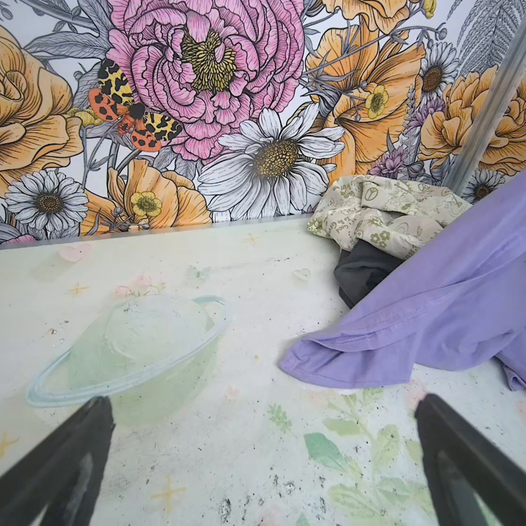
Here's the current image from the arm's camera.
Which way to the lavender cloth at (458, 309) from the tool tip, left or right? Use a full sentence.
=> The lateral correction needed for the lavender cloth is to the right.
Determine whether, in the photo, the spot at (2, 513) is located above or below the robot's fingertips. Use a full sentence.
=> In the photo, the spot at (2, 513) is below the robot's fingertips.
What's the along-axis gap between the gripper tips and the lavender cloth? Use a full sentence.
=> The forward distance from the fingertips along the gripper's axis to the lavender cloth is 290 mm.
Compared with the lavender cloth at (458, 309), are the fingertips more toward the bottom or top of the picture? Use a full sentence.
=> The fingertips are nearer the bottom of the picture than the lavender cloth at (458, 309).
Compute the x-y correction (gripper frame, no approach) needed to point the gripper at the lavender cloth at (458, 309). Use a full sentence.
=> In gripper coordinates, pointing the fingers straight at the lavender cloth at (458, 309) calls for a shift of 278 mm right and 198 mm down.
